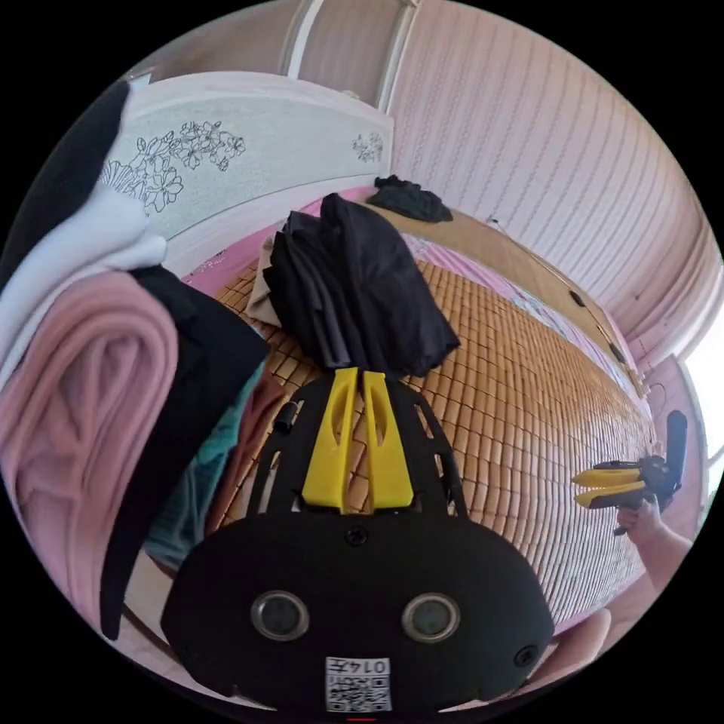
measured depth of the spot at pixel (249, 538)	42 mm
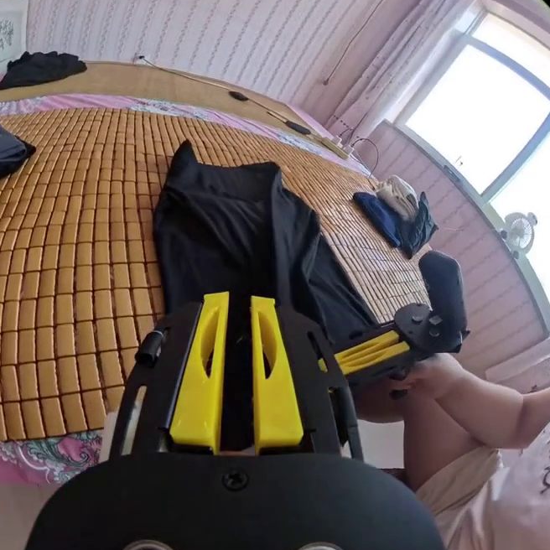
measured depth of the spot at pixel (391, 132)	1909 mm
